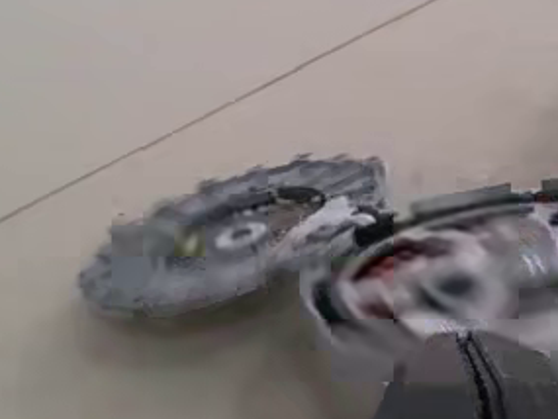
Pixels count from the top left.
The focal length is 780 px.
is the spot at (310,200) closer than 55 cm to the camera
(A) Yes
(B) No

(A)

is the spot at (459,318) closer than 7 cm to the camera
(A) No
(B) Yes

(A)

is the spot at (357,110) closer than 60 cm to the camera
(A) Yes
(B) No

(A)

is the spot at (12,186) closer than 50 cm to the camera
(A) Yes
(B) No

(A)

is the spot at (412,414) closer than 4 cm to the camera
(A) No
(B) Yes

(A)

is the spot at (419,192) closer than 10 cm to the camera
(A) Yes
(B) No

(B)

